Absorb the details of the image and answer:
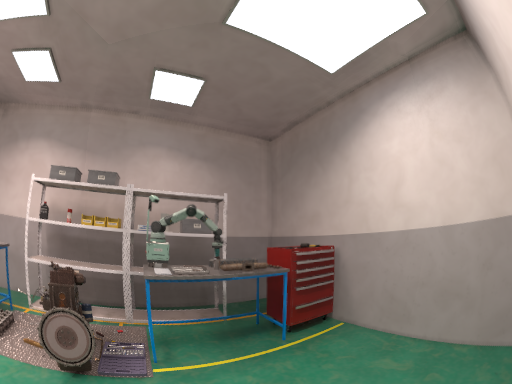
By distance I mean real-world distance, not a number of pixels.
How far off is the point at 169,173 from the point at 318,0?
2.89 metres

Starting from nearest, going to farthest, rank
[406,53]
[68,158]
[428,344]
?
[428,344], [406,53], [68,158]

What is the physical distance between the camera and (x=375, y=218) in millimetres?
2086

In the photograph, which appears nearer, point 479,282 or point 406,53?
point 479,282

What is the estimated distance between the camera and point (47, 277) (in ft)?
6.13

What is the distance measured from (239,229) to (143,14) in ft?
10.47

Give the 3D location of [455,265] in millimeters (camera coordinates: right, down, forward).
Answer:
(1706, 628, 1234)

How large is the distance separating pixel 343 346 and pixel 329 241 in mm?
1337

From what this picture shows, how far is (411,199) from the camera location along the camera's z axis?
1734mm

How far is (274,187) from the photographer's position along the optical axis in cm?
388.2

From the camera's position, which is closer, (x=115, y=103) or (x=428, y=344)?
(x=428, y=344)

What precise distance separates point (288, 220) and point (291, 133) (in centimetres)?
145.7

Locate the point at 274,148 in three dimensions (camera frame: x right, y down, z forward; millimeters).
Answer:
(345, -812, 4009)

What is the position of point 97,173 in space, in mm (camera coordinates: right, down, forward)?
(-1889, -220, 2119)

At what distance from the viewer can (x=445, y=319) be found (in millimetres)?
1172

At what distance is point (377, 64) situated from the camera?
1.90 meters

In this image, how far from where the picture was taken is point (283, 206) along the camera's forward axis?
3588mm

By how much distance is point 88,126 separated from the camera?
252.6 cm

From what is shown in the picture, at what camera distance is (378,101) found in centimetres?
210.9

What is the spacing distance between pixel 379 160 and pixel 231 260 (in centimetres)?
191.6

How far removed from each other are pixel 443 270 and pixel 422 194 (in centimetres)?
73.8

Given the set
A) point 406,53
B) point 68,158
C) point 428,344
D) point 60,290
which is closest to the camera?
point 60,290
